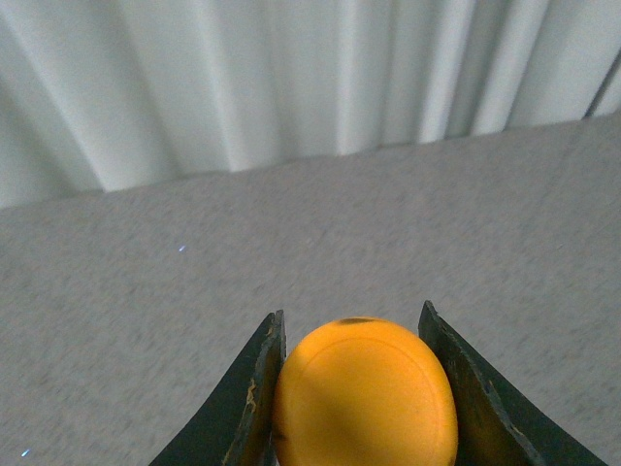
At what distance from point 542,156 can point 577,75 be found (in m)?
0.116

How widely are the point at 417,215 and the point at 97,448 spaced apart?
1.158 ft

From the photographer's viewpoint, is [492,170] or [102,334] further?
[492,170]

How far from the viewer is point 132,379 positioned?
1.016 ft

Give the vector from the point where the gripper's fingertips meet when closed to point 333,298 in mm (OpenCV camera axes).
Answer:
(12, 33, 250)

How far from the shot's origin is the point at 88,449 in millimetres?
276

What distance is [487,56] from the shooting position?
1.520 ft

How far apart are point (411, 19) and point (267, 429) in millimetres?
457

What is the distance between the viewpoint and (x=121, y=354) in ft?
1.064

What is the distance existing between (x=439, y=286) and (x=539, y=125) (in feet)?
1.068

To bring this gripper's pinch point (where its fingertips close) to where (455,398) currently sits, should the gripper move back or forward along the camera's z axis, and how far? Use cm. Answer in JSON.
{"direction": "back", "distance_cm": 2.6}

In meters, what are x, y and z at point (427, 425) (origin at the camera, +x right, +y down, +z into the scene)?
(0.022, 0.035, 0.073)

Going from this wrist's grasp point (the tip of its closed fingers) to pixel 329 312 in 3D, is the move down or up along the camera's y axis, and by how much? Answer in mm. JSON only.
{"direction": "down", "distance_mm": 43}

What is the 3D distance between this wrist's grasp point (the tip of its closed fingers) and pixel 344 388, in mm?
26

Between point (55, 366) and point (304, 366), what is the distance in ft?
1.082

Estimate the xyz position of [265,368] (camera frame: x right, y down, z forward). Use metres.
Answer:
(-0.009, 0.025, 0.076)

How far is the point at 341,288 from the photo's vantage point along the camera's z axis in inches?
14.13

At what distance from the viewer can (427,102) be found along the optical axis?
480 mm

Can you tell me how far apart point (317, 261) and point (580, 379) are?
23.4 cm

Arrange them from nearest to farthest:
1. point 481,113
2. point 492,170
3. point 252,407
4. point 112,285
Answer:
point 252,407
point 112,285
point 492,170
point 481,113

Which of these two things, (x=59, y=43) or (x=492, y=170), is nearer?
(x=59, y=43)

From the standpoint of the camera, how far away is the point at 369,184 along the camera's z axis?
18.03 inches

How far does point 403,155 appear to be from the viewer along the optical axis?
0.495 metres

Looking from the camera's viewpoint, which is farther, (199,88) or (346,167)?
(346,167)

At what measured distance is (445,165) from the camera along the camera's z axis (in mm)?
477

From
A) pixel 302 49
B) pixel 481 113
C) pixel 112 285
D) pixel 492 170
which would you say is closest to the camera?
pixel 112 285

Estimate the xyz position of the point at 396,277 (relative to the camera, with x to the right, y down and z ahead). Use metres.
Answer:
(0.081, 0.036, 0.364)
